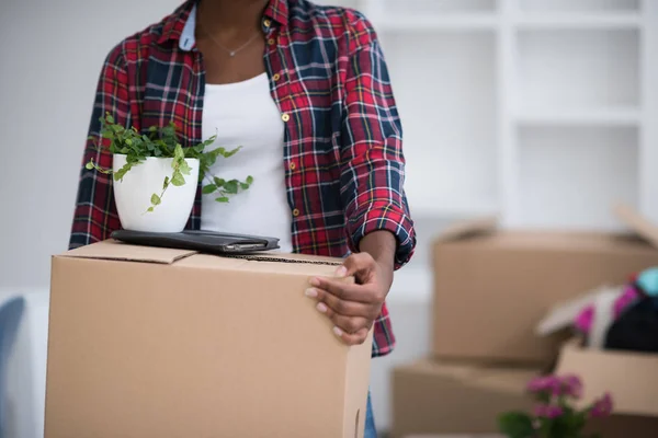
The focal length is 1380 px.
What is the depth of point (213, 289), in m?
1.809
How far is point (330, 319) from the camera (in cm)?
179.7
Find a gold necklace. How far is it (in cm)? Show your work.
Location: (225, 48)
Edge pixels: (203, 32), (248, 45)
Apparent size = √((248 − 203)² + (45 − 32)²) = 47 px
Real size ≈ 7.3 cm
Distance = focal length × real size ÷ apparent size = 1380 × 7.3 ÷ 47 = 214.3 cm
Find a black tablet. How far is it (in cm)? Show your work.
Location: (200, 241)
Edge pixels: (112, 237), (276, 245)
Apparent size = √((276 − 112)² + (245 − 237)²) = 164 px
Real size ≈ 22.7 cm
Distance = focal length × real size ÷ apparent size = 1380 × 22.7 ÷ 164 = 191.0 cm
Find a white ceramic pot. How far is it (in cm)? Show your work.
Location: (149, 186)
Edge pixels: (114, 189), (193, 200)
Apparent size = √((193 − 114)² + (200 − 189)²) = 80 px
Real size ≈ 11.2 cm
Distance = focal length × real size ÷ apparent size = 1380 × 11.2 ÷ 80 = 193.2 cm
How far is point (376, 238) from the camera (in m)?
1.961
